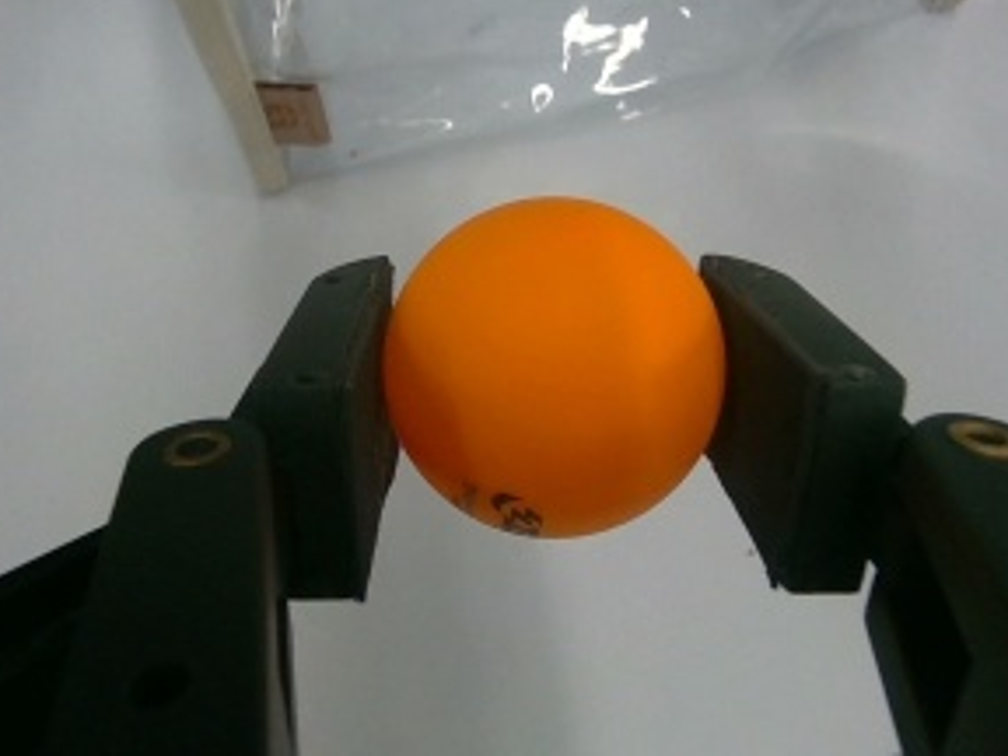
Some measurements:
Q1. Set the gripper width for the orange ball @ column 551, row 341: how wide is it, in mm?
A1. 41 millimeters

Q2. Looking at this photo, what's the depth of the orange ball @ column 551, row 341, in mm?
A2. 87 millimeters

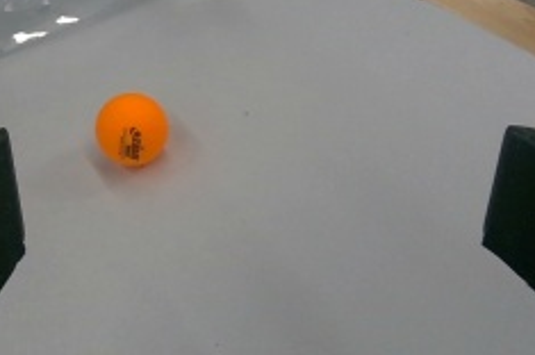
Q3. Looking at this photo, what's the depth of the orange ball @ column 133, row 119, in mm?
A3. 259 millimeters

